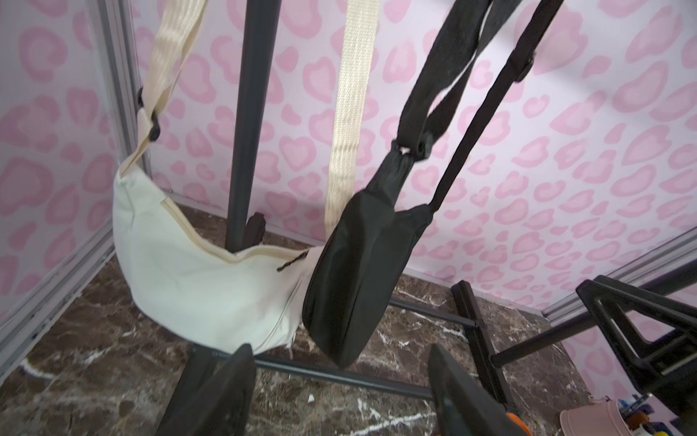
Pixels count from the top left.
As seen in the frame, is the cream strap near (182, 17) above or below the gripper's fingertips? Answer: Above
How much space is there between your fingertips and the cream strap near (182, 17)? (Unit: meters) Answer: About 0.198 m
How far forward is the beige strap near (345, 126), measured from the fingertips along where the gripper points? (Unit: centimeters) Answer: About 12.5 cm
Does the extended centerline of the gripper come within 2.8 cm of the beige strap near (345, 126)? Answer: No
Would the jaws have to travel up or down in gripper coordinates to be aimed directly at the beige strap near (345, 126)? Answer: Up
